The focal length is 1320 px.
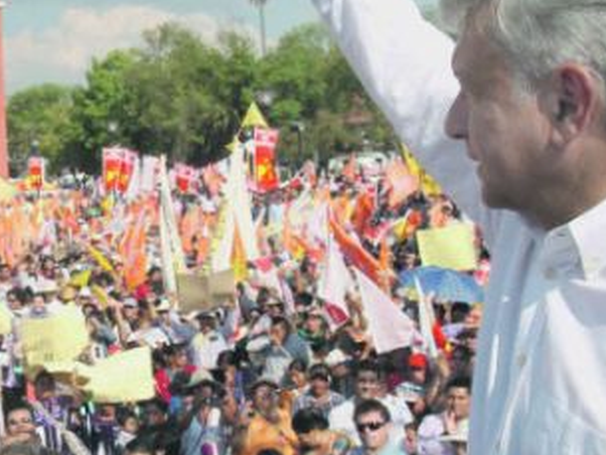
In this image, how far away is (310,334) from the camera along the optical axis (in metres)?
11.9

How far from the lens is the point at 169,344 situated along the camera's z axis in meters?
11.2

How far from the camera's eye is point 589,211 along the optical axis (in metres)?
1.43

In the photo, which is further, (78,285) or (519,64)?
(78,285)

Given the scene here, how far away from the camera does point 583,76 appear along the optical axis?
4.64ft

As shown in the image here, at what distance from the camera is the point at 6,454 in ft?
18.9

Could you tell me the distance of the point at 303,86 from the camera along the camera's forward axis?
6417 cm

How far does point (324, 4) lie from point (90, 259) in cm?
1860

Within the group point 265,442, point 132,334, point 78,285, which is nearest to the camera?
point 265,442

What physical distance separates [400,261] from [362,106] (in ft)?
146

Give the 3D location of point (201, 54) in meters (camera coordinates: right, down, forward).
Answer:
(-4.77, -8.12, 62.19)

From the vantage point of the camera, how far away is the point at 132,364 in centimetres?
796

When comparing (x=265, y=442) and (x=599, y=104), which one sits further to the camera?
(x=265, y=442)

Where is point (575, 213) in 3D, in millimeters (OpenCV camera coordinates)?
(300, -15, 1467)

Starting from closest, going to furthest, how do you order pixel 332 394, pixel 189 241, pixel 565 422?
pixel 565 422
pixel 332 394
pixel 189 241

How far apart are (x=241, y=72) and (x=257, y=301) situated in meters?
48.6

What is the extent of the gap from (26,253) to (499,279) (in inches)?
820

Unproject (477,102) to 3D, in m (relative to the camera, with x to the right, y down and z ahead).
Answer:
(0.20, -0.14, 1.49)

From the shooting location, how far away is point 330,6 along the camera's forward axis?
2.04m

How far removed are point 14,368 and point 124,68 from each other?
5683 centimetres

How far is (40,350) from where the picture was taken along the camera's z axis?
28.5 ft

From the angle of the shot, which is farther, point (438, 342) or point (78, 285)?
point (78, 285)

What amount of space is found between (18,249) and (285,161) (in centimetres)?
4096
